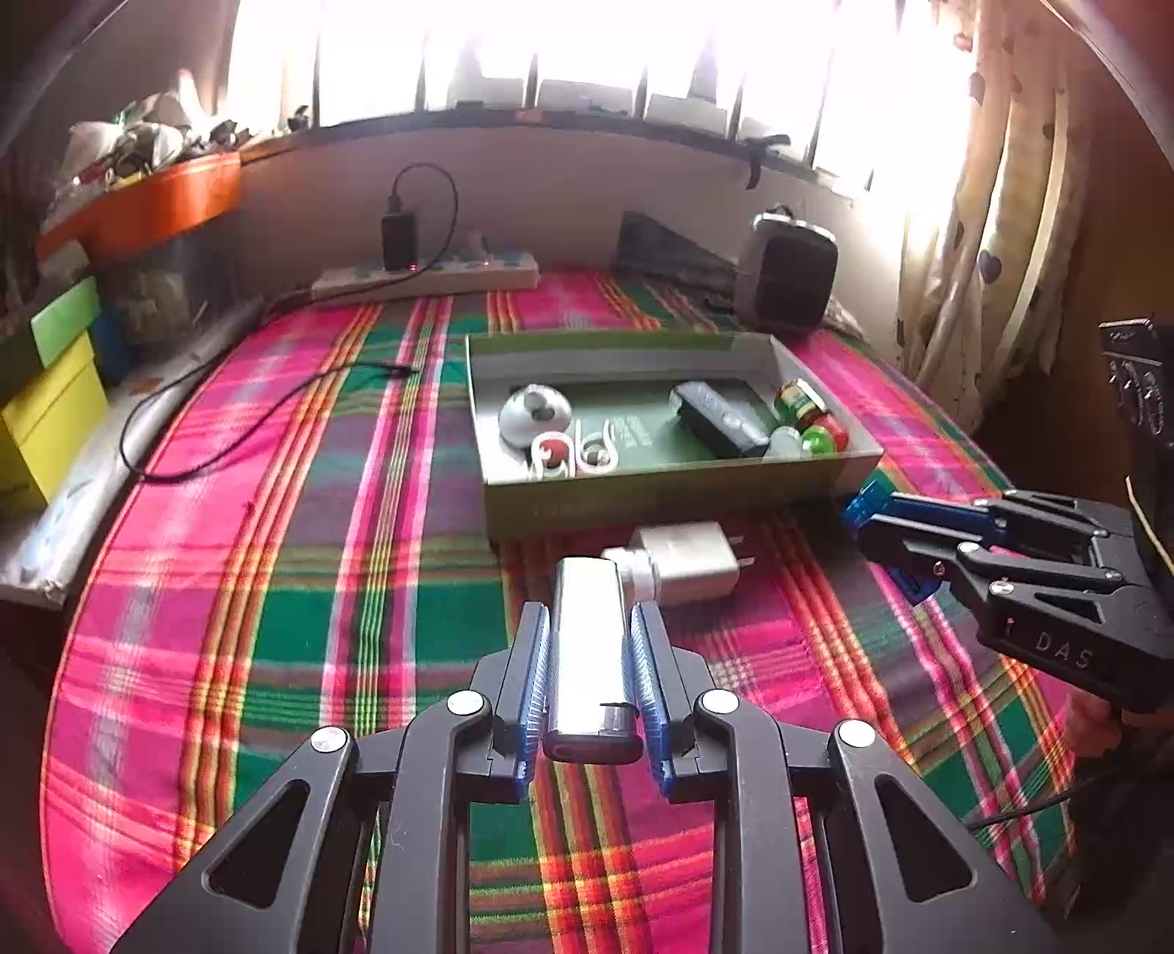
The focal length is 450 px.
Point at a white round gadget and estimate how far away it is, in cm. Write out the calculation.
Pixel: (536, 409)
Edge pixels: (499, 431), (566, 398)
Span in the image = sqrt((566 - 499)^2 + (431 - 398)^2) = 75 px
Physical span ≈ 4.2 cm
Distance from the camera = focal length * physical span / span in the image = 450 * 4.2 / 75 = 25.2 cm
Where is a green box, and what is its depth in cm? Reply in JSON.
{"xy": [617, 376], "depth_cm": 32.3}
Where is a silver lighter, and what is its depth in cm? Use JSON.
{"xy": [588, 693], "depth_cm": 8.7}
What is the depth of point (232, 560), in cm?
17.6
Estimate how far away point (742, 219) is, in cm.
53.6
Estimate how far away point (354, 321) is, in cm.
38.0
